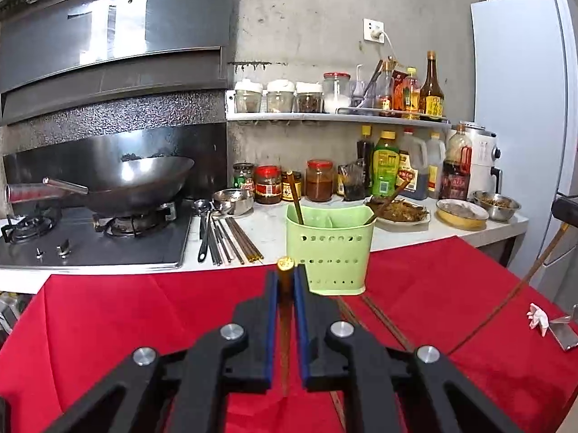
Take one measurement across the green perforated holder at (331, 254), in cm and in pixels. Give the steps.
True size ~ 13.4 cm
Edges: (286, 249), (370, 249)
Size in the image = 370 - 286 = 84 px
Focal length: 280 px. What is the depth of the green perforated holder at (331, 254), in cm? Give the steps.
Depth = focal length * true size / size in the image = 280 * 13.4 / 84 = 44.7 cm
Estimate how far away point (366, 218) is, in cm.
46.8
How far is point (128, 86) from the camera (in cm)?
70.2
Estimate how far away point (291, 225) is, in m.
0.417
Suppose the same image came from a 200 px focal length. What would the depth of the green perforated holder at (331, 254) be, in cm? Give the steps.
Depth = focal length * true size / size in the image = 200 * 13.4 / 84 = 31.9 cm
